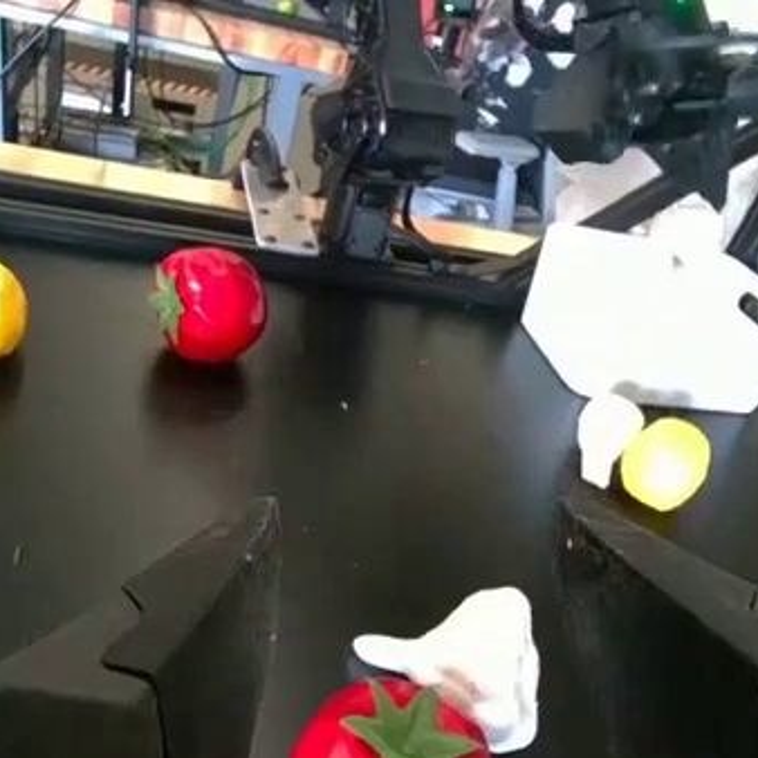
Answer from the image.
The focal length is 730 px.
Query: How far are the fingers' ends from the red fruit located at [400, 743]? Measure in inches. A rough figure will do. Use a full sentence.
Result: Measured from the fingertips, the red fruit located at [400, 743] is 5in away.
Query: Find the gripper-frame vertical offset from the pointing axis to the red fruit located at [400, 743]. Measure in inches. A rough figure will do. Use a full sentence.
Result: The gripper's vertical error to the red fruit located at [400, 743], expressed in its own frame, is 4in down.
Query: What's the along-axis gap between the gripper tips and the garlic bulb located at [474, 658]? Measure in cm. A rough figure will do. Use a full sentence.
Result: Depth-wise, along the approach, the garlic bulb located at [474, 658] lies in front of the fingers by 12cm.
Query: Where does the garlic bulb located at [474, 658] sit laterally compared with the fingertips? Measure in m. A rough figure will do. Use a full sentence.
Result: The side-to-side move that centers the gripper on the garlic bulb located at [474, 658] is 0.03m to the right.
